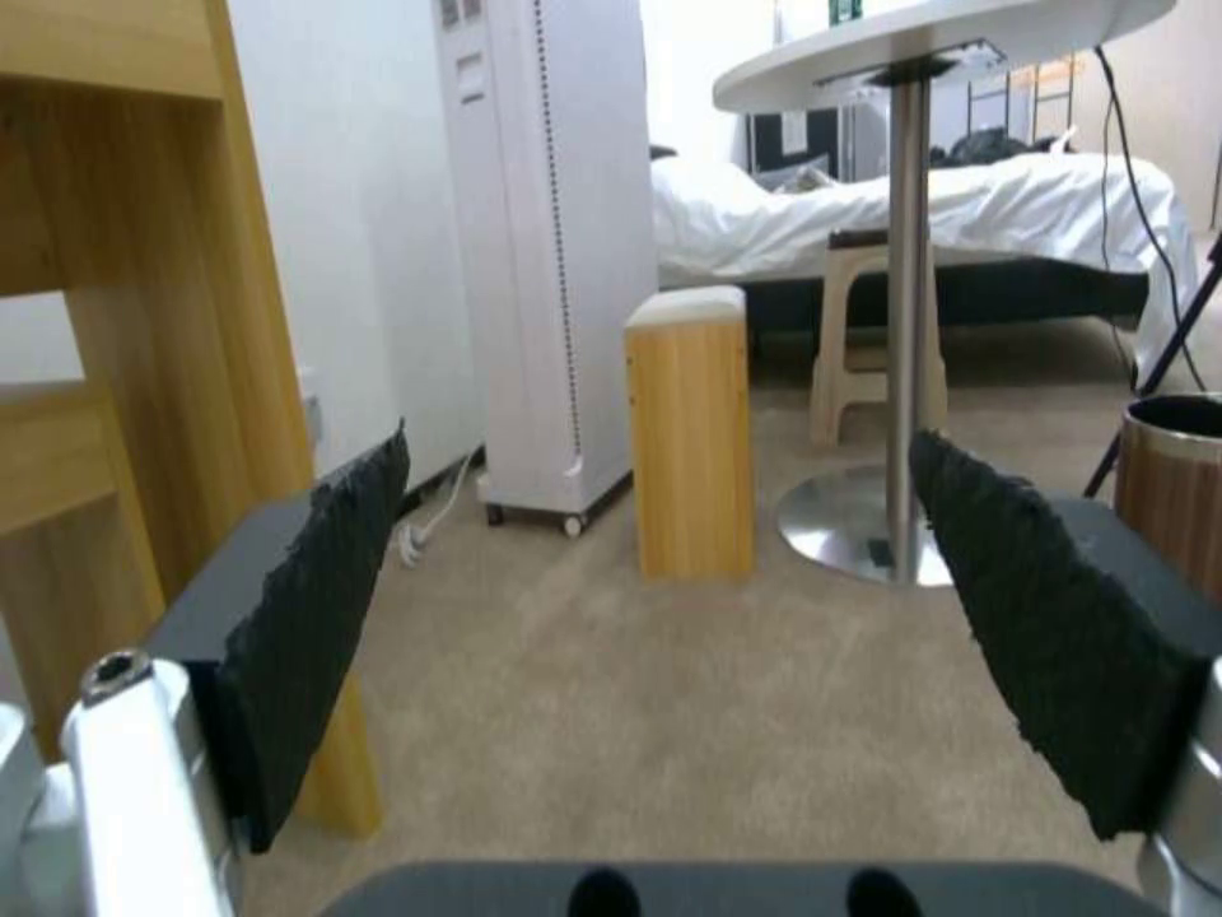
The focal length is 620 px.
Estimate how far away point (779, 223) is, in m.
2.189
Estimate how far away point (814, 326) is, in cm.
228.4
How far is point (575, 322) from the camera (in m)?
1.389
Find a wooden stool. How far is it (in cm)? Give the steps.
Location: (688, 434)
Endpoints: (631, 437), (750, 431)
Size in pixels = √((750 - 631)² + (437 - 431)²) = 119 px
True size ≈ 22.7 cm
Depth = focal length · true size / size in pixels = 620 · 22.7 / 119 = 118.3 cm
